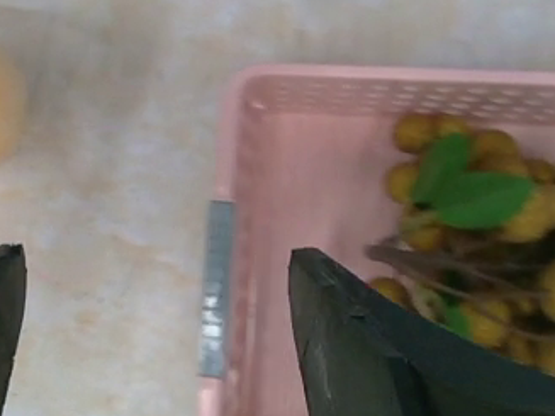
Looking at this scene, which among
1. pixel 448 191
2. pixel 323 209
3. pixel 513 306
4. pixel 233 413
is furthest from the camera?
pixel 323 209

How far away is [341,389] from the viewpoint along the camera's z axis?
0.367 feet

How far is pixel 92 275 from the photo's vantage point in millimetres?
389

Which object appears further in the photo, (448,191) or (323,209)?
(323,209)

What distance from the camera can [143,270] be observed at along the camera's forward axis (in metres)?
0.39

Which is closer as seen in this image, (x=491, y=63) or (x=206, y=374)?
(x=206, y=374)

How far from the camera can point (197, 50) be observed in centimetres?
39.2

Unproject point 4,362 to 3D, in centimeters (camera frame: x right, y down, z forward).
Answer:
(-5.3, 3.0, 12.6)

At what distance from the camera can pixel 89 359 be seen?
0.39 m

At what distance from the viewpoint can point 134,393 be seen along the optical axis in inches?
15.28

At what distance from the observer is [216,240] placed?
306mm

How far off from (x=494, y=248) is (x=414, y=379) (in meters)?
0.25

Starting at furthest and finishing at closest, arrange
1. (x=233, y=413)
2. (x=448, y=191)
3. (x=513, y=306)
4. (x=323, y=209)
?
(x=323, y=209)
(x=233, y=413)
(x=513, y=306)
(x=448, y=191)

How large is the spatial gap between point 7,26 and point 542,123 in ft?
1.04

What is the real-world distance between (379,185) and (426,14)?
10.3 centimetres

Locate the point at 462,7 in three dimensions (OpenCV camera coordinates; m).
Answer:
(0.104, -0.115, 0.391)

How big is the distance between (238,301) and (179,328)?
6.5 centimetres

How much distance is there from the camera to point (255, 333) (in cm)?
38.6

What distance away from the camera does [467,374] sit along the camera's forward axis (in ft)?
0.26

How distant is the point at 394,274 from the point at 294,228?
6.0 centimetres

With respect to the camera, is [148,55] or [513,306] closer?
[513,306]

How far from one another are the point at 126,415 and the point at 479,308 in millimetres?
206

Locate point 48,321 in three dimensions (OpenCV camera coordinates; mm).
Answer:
(-137, 69, 389)
